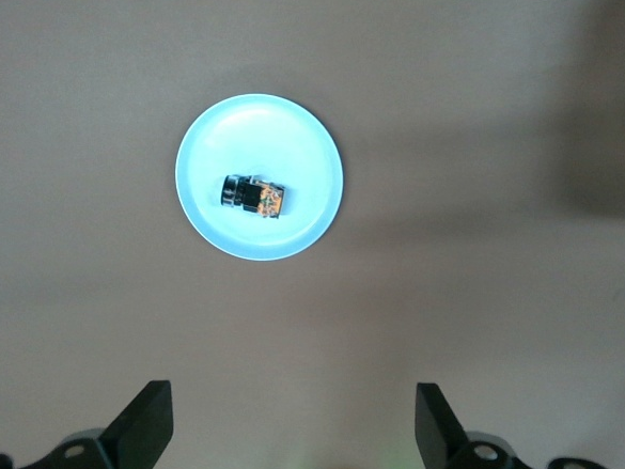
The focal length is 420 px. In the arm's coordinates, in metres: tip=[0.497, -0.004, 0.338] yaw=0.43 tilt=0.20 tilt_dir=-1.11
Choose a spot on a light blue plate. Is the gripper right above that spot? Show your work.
Light blue plate: at (265, 137)
Where the gripper would land: (308, 220)
Offset right in the image ~ -0.046 m
Offset up in the image ~ 0.095 m
Image right, in the arm's axes = (cos(yaw), sin(yaw)) = (cos(0.43), sin(0.43)) = (0.909, 0.417)
Image up, in the arm's axes = (-sin(yaw), cos(yaw)) = (-0.417, 0.909)
Move = offset right * image right + offset up * image up = -0.046 * (0.909, 0.417) + 0.095 * (-0.417, 0.909) = (-0.081, 0.067) m
New position = tip + move = (0.497, -0.004) + (-0.081, 0.067) = (0.416, 0.063) m
Length of the move = sqrt((-0.081)**2 + 0.067**2) = 0.105 m
Lined up (within 0.02 m)? 0.105 >= 0.02, so no
